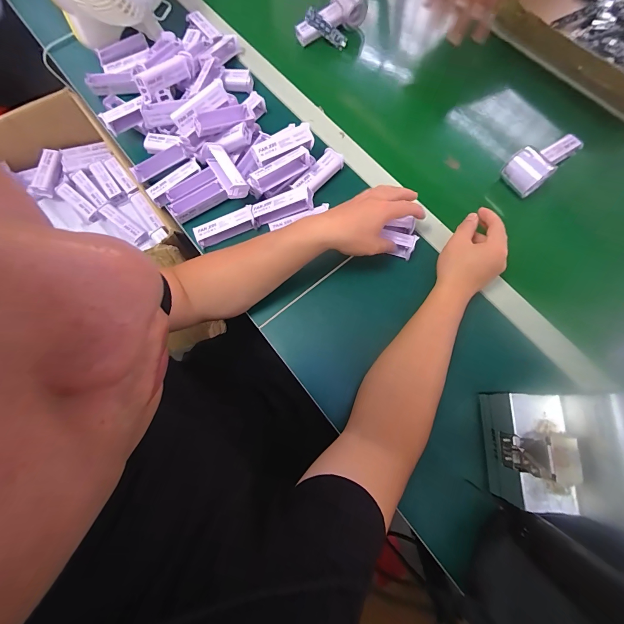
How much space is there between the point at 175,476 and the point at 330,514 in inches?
5.11

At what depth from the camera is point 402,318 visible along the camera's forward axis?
460mm

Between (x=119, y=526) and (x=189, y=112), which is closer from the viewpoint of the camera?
(x=119, y=526)

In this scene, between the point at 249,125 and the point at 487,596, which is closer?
the point at 487,596

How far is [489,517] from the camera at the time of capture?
0.368 metres

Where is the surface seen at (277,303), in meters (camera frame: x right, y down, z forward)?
(-0.055, -0.014, 0.493)

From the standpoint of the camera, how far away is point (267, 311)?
1.594ft

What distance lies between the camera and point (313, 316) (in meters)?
0.482

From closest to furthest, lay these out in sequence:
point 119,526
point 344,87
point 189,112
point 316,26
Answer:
point 119,526 → point 189,112 → point 316,26 → point 344,87

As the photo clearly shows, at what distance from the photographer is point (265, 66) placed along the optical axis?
2.075 feet

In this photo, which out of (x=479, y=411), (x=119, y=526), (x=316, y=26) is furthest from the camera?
(x=316, y=26)

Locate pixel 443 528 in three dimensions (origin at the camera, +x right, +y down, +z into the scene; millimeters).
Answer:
(162, 267, 380)

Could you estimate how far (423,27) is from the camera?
1757 millimetres

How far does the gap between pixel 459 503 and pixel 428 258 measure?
340 millimetres

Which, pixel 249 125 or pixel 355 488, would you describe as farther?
pixel 249 125

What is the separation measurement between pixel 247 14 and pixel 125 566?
1.618 meters

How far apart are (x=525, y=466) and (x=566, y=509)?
52 mm

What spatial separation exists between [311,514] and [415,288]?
33.6 centimetres

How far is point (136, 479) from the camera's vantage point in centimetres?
23.7

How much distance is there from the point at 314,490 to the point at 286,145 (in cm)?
48.2

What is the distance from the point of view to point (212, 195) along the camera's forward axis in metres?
0.526

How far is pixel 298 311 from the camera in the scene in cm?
48.7

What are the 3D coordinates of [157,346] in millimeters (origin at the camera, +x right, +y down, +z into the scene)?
(-51, 11, 102)
